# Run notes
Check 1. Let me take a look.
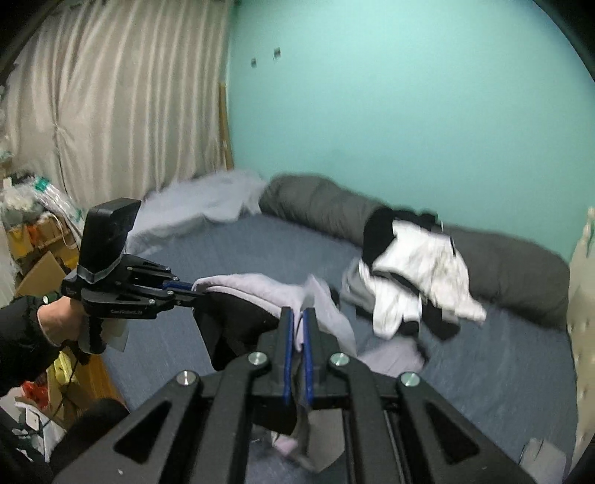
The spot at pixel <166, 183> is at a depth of 1604 mm.
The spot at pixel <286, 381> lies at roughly 74 mm from the camera.
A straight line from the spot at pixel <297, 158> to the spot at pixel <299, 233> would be 634 mm long.
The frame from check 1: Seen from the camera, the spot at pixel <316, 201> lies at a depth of 1182 mm.
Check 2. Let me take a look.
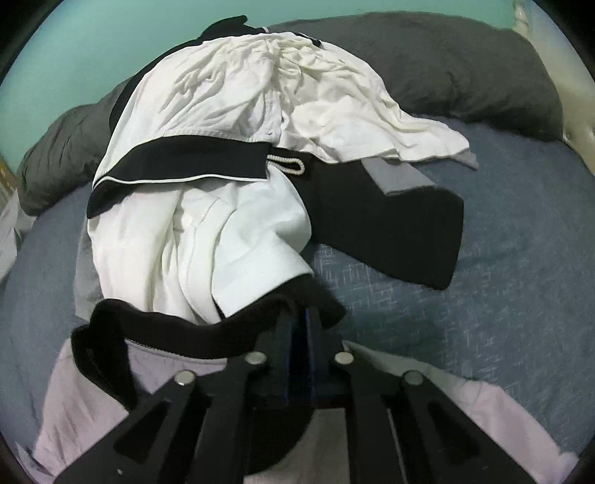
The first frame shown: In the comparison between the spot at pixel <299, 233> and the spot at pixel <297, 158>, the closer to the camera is the spot at pixel <299, 233>.
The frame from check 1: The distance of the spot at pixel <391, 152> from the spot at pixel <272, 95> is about 992 mm.
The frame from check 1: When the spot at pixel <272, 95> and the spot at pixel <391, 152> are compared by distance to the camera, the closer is the spot at pixel <391, 152>.
